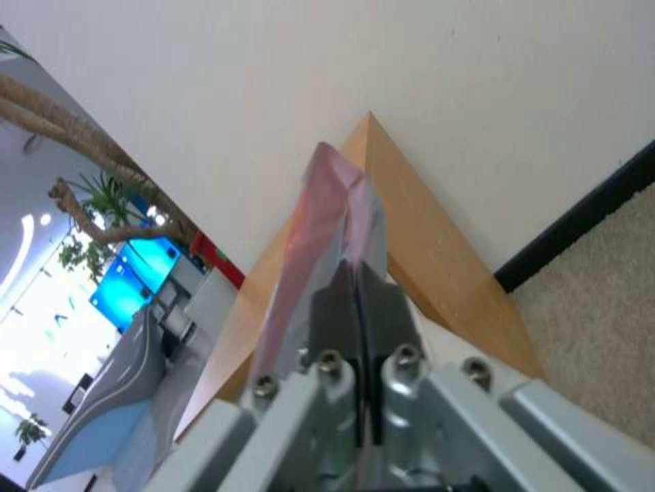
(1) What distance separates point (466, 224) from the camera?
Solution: roughly 72.4 cm
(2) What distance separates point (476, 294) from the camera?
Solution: roughly 51.5 cm
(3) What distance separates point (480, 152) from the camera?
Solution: roughly 66.4 cm
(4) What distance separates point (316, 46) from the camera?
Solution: roughly 61.6 cm
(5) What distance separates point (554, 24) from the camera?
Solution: roughly 57.1 cm
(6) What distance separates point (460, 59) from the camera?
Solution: roughly 60.4 cm
